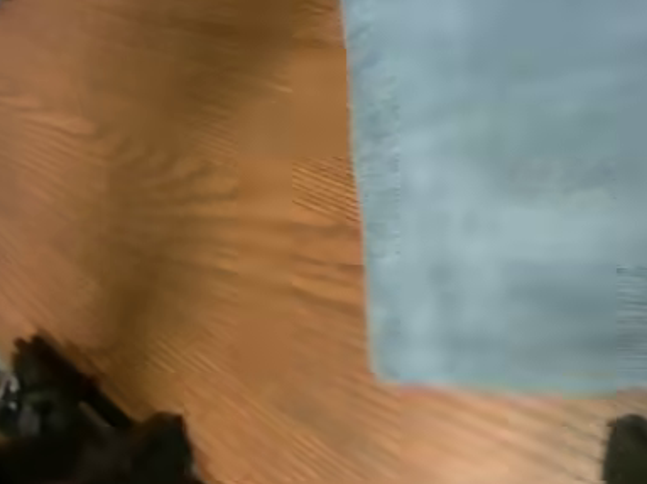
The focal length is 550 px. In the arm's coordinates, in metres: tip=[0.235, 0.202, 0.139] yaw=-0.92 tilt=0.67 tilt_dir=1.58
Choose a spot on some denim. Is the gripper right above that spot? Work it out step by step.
Denim: pixel (603, 162)
Where the gripper would land: (595, 315)
Gap right in the image ≈ 0.002 m
Gap up in the image ≈ 0.061 m
Image right, in the arm's axes = (cos(yaw), sin(yaw)) = (cos(-0.92), sin(-0.92)) = (0.606, -0.796)
Image up, in the arm's axes = (-sin(yaw), cos(yaw)) = (0.796, 0.606)
Move = gap right * image right + gap up * image up = 0.002 * (0.606, -0.796) + 0.061 * (0.796, 0.606) = (0.050, 0.035) m
Target = tip + move = (0.235, 0.202) + (0.050, 0.035) = (0.285, 0.237) m
Length of the move = sqrt(0.050^2 + 0.035^2) = 0.061 m
Lined up (within 0.02 m)? 0.061 >= 0.02, so no
